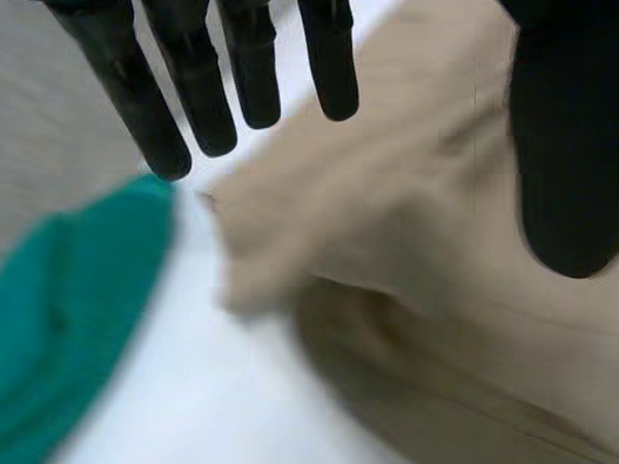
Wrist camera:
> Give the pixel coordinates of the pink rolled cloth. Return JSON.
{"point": null}
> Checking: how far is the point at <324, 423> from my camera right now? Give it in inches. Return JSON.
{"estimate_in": 8.8}
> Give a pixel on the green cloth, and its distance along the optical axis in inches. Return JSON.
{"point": [56, 314], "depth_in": 13.7}
